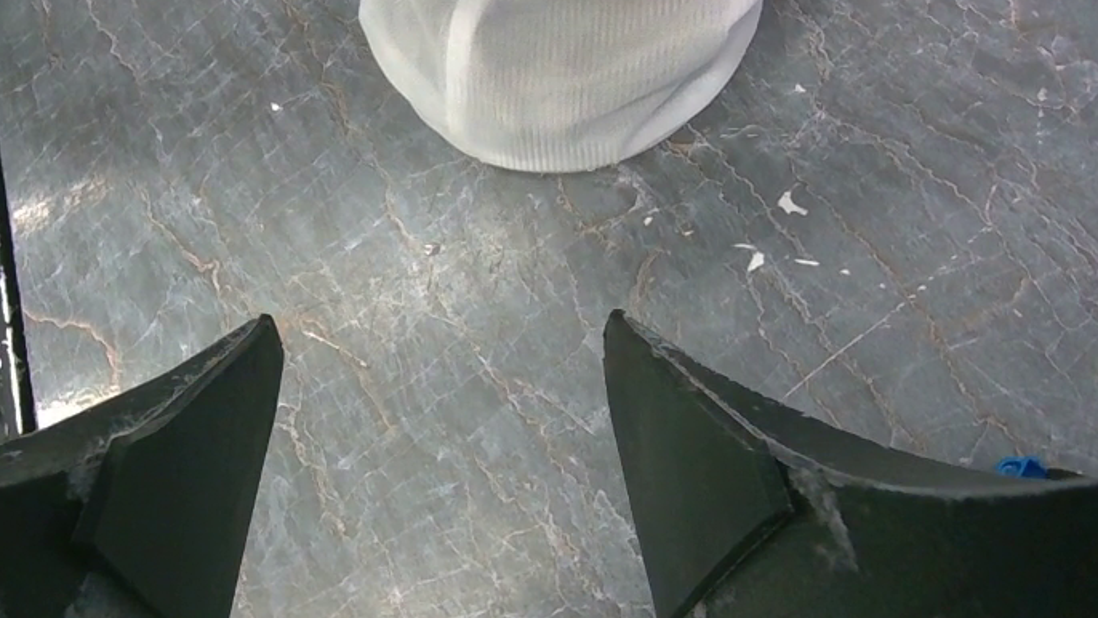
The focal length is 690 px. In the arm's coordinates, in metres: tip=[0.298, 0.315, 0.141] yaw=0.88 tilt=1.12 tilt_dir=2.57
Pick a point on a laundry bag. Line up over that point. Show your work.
Laundry bag: pixel (557, 36)
Where the gripper would land: (523, 366)
Error right in the picture ~ 0.022 m
Error up in the picture ~ 0.109 m
Picture right, in the arm's axes = (cos(yaw), sin(yaw)) = (cos(0.88), sin(0.88)) = (0.637, 0.771)
Picture up, in the arm's axes = (-sin(yaw), cos(yaw)) = (-0.771, 0.637)
Move = error right * picture right + error up * picture up = 0.022 * (0.637, 0.771) + 0.109 * (-0.771, 0.637) = (-0.070, 0.086) m
Target = tip + move = (0.298, 0.315) + (-0.070, 0.086) = (0.228, 0.401) m
Length of the move = sqrt((-0.070)**2 + 0.086**2) = 0.111 m
Lined up to begin with (within 0.02 m)? 0.111 >= 0.02, so no
